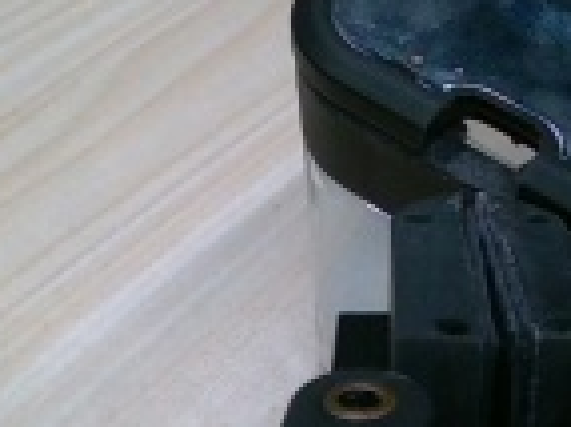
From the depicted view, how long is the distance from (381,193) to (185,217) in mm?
111

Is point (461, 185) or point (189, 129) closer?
point (461, 185)

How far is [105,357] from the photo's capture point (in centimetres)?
18.9

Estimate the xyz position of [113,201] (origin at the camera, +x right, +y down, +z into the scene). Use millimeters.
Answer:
(-40, -3, 217)

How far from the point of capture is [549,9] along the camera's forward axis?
0.381 ft

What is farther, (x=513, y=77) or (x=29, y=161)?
(x=29, y=161)

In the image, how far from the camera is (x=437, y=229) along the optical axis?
0.094 metres

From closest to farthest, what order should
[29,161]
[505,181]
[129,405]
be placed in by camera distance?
1. [505,181]
2. [129,405]
3. [29,161]

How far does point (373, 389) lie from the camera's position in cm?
7.2

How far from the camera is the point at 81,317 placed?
0.196 meters

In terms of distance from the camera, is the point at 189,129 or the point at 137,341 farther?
the point at 189,129

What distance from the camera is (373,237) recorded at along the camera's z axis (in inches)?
4.44

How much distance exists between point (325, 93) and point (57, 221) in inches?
4.92

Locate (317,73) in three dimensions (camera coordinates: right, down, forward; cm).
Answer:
(0.4, -1.7, 10.7)

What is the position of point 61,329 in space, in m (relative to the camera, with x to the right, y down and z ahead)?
(-0.047, 0.025, 0.194)

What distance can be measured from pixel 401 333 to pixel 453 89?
1.34 inches

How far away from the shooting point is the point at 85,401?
182 millimetres

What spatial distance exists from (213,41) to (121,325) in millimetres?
95

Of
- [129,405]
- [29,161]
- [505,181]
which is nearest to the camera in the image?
[505,181]

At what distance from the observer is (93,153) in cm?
22.8

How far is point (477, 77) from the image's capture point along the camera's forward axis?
0.329ft

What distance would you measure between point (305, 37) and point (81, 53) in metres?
0.150
